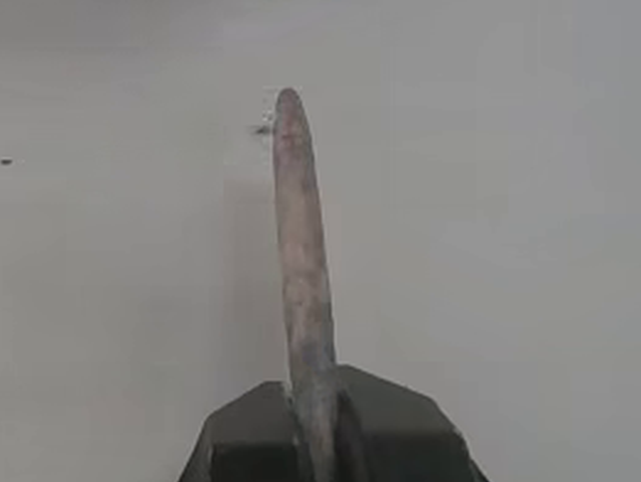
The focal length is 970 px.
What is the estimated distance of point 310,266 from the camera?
0.108 metres

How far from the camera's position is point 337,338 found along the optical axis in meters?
0.114

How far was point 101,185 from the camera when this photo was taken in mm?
123

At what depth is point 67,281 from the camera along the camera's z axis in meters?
0.115

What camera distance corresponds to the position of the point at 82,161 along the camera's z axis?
0.125 m

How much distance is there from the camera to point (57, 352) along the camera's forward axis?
109mm

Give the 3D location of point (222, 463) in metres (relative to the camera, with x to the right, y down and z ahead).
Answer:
(-0.008, 0.017, 0.075)

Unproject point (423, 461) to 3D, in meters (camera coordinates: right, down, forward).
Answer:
(0.008, 0.017, 0.074)

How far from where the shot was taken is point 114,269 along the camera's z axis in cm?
11.6

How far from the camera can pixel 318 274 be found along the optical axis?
10.7 centimetres

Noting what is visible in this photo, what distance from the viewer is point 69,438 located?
104mm
